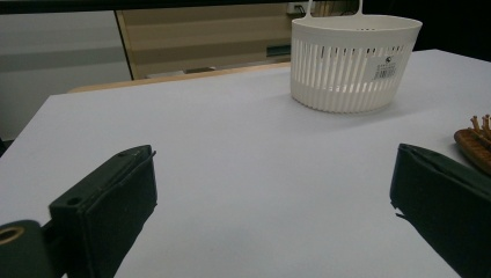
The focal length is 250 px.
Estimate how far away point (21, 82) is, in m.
1.192
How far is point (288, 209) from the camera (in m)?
0.192
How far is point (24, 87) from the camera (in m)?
1.205
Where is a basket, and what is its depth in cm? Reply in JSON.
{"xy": [353, 64], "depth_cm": 28.2}
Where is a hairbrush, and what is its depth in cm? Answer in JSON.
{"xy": [475, 148], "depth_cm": 22.6}
